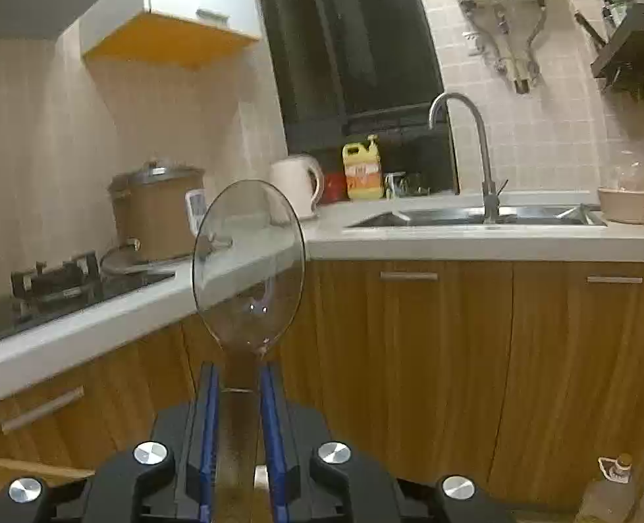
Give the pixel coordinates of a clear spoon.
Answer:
(248,259)

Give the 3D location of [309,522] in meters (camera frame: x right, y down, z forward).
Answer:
(0.000, 0.049, 0.066)

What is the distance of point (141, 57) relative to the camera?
47.07 inches

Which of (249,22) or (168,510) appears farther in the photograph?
(249,22)

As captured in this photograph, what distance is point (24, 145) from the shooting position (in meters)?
0.88

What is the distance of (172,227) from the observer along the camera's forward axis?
0.97 metres

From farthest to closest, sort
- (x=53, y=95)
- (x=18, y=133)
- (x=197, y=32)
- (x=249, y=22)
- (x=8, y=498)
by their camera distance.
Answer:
1. (x=249, y=22)
2. (x=197, y=32)
3. (x=53, y=95)
4. (x=18, y=133)
5. (x=8, y=498)

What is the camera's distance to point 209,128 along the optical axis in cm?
151.2

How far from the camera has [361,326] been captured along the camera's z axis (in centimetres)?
105.1

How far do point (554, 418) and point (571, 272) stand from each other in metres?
0.37

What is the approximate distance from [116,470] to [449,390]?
1.02 m

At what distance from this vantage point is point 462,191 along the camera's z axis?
1400mm

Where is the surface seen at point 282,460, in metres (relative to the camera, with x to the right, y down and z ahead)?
(-0.007, 0.042, 0.079)

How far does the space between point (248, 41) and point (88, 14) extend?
22.42 inches

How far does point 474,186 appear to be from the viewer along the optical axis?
136.8 centimetres

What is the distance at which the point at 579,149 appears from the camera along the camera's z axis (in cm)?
115.1

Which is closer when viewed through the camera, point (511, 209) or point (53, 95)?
point (53, 95)

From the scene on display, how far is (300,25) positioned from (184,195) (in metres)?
1.07
